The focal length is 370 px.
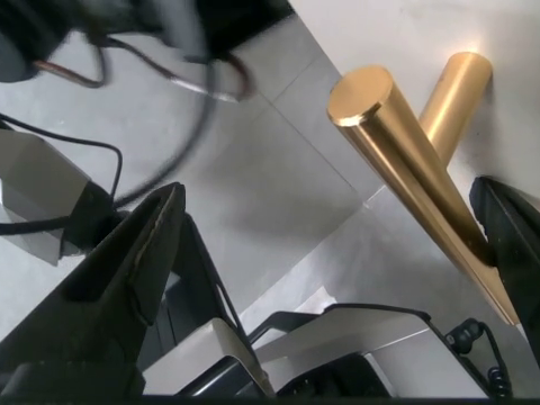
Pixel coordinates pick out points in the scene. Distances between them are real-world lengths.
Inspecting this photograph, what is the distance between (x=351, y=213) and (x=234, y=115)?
0.41 m

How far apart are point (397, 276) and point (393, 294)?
38mm

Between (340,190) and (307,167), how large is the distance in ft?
0.41

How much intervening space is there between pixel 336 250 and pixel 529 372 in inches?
17.73

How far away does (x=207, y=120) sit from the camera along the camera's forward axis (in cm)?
64.8

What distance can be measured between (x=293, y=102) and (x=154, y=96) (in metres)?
0.23

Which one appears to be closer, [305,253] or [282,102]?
[282,102]

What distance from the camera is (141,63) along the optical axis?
1.816 ft

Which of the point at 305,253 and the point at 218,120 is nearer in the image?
the point at 218,120

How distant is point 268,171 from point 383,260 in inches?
12.42

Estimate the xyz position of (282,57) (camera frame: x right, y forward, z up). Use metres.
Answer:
(0.022, 0.593, 0.233)

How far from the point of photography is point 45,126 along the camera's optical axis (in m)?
0.59

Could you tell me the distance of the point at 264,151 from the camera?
2.357ft

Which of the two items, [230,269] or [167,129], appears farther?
[230,269]

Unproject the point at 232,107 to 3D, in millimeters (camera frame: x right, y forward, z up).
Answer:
(-63, 639, 163)

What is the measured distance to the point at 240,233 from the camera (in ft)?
2.83

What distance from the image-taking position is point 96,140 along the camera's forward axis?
2.053 feet

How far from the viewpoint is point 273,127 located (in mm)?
685

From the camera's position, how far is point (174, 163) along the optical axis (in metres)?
0.69

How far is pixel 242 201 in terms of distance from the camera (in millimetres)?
796

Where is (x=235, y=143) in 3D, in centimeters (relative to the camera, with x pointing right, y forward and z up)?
(-6.2, 69.0, 10.9)
